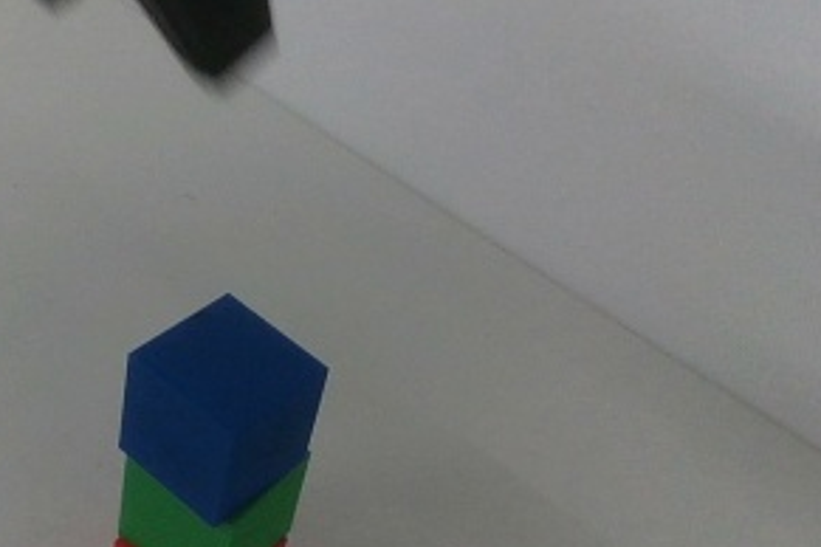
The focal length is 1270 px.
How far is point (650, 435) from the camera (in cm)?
67.1
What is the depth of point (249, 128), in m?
0.801
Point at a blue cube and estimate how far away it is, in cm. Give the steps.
Pixel: (224, 384)
Opposite edges: (158, 477), (280, 333)
Apparent size = √((280 - 158)² + (477 - 333)²) = 189 px
Physical size ≈ 6.9 cm
Depth = focal length · physical size / apparent size = 1270 · 6.9 / 189 = 46.4 cm
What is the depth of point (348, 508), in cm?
60.6
